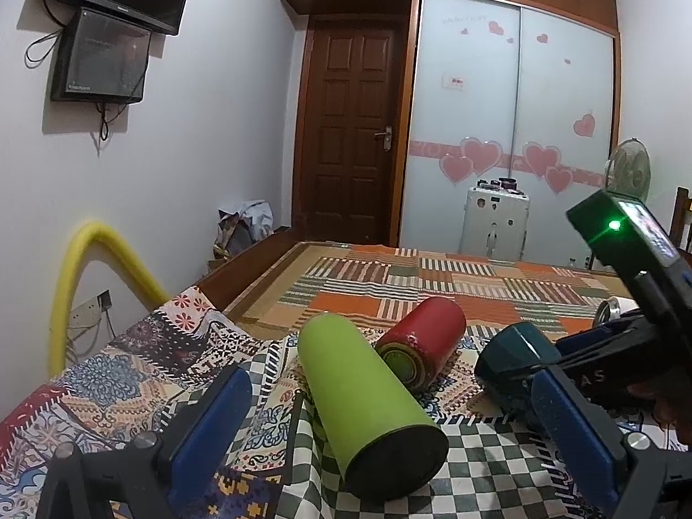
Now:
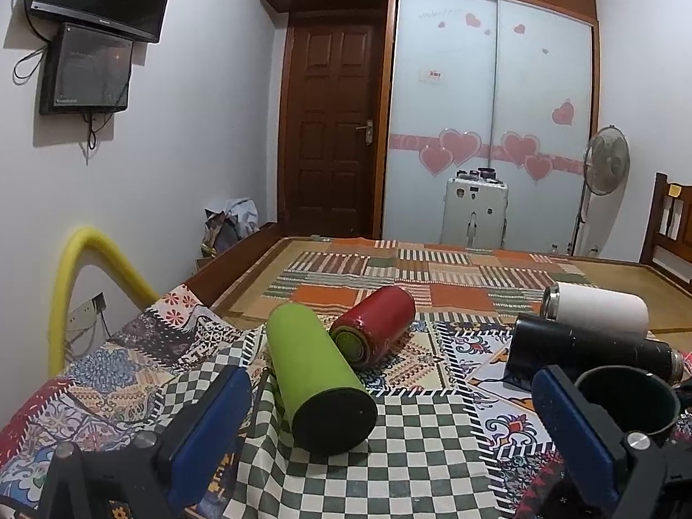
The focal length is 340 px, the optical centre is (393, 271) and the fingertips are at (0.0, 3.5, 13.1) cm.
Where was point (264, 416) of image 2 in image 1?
[304, 455]
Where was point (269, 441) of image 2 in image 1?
[312, 488]
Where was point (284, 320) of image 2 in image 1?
[320, 334]
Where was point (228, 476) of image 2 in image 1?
out of view
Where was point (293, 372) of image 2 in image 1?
[338, 400]
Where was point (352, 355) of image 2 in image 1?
[404, 377]
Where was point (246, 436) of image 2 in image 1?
[281, 480]
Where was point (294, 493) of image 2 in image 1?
out of view
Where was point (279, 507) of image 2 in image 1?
out of view
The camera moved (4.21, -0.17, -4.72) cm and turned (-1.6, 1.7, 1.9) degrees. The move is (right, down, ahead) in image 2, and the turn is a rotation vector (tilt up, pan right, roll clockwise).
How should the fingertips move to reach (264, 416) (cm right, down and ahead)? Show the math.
Match in image 1: (304, 455)
Lens distortion: too large to triangulate
Depth by eye ≈ 22.8 cm
Right of the camera ≈ -9.8 cm
Down from the camera ≈ 11.1 cm
From the fingertips = (right, down, depth) − fingertips = (-9.8, 11.1, 22.8) − (0.0, 3.5, 13.1) = (-9.8, 7.6, 9.7) cm
Is that point where the fingertips would close? no
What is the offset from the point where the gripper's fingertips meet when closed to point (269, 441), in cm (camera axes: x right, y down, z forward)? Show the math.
Match in image 1: (312, 488)
Lens distortion: too large to triangulate
Depth by eye ≈ 20.6 cm
Right of the camera ≈ -8.7 cm
Down from the camera ≈ 12.0 cm
From the fingertips = (right, down, depth) − fingertips = (-8.7, 12.0, 20.6) − (0.0, 3.5, 13.1) = (-8.7, 8.5, 7.5) cm
Is that point where the fingertips would close? no
